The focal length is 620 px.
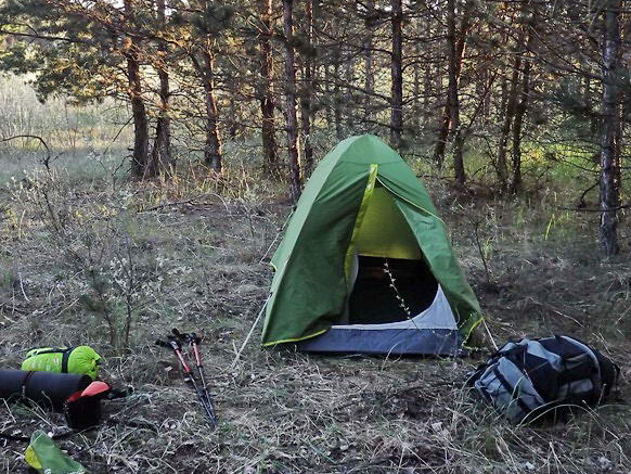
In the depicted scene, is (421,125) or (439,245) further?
(421,125)

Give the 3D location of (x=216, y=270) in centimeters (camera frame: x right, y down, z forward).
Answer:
(-89, 30, 548)

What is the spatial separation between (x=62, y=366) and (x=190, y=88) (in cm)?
610

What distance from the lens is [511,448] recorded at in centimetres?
308

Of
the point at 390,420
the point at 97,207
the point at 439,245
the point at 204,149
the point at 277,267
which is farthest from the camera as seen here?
the point at 204,149

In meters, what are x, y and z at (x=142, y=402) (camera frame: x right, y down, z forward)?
(-0.97, 0.93, 3.42)

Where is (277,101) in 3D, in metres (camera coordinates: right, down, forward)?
(-0.54, -1.87, 8.60)

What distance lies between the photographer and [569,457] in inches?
119

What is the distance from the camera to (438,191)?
7.66m

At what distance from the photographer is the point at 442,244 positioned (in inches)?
163

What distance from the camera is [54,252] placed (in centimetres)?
576

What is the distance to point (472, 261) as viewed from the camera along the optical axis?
577 cm

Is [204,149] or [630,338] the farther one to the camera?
[204,149]

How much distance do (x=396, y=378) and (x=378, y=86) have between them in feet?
44.8

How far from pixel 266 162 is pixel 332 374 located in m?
6.38

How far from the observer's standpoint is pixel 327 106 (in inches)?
279

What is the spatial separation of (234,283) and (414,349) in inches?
73.3

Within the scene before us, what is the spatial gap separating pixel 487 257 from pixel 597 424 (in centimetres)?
276

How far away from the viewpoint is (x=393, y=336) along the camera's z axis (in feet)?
13.4

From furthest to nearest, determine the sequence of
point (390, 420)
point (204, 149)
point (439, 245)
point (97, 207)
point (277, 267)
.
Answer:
1. point (204, 149)
2. point (97, 207)
3. point (277, 267)
4. point (439, 245)
5. point (390, 420)

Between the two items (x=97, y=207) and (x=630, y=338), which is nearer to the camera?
(x=630, y=338)

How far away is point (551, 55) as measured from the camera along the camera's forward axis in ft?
21.4

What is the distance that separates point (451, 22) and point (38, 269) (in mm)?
5253
